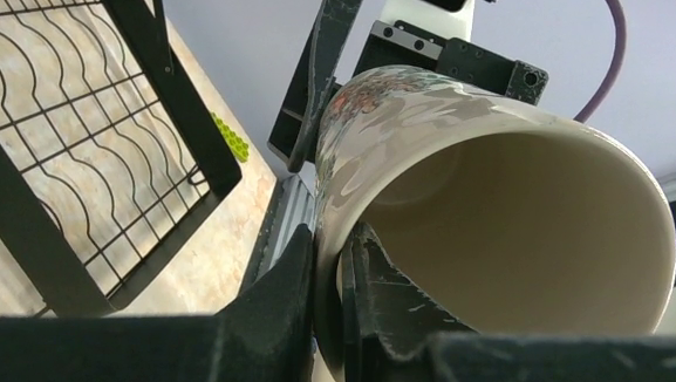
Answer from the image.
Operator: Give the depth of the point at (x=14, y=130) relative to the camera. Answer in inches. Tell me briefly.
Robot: I'd estimate 16.9 inches.
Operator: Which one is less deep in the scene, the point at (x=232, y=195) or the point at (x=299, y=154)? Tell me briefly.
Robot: It looks like the point at (x=299, y=154) is nearer.
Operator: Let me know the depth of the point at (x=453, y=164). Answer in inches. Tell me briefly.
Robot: Approximately 8.6 inches.
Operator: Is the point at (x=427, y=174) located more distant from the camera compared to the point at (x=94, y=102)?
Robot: no
